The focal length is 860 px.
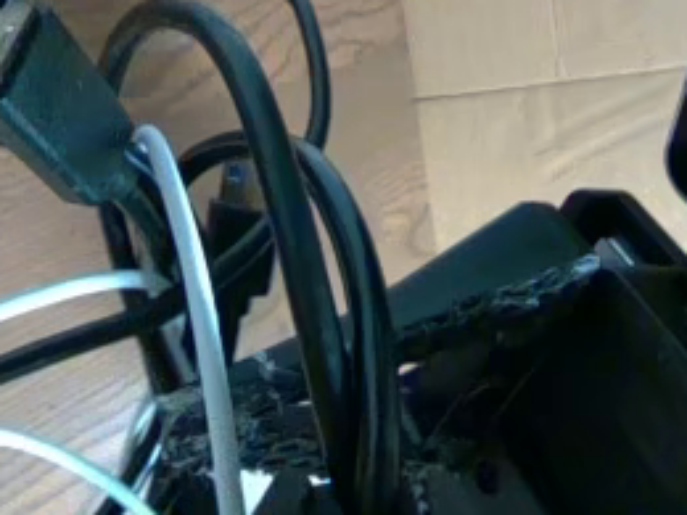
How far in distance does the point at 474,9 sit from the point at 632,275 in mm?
849

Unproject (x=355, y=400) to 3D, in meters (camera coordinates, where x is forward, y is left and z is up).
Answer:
(0.093, -0.001, -0.015)

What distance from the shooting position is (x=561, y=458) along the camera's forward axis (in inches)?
6.60

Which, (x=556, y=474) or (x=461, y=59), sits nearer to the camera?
(x=556, y=474)

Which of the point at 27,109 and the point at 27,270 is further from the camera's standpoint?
the point at 27,270

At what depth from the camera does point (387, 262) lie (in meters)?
0.902

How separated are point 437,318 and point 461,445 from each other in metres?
0.044

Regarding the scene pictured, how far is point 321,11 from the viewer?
773 mm

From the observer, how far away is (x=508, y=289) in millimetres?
150

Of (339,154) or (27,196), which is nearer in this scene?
(27,196)

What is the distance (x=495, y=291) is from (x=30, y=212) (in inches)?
13.66

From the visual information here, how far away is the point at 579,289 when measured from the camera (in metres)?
0.157

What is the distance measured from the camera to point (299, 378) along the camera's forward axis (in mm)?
134

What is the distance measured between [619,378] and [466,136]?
2.844 ft

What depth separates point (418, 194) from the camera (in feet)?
3.288

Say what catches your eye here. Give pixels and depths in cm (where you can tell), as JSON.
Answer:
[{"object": "black cable", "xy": [307, 241]}, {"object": "blue USB plug", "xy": [3, 25], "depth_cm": 11.3}]

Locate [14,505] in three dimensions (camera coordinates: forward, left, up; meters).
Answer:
(0.428, 0.160, -0.121)

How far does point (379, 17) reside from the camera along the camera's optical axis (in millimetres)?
907
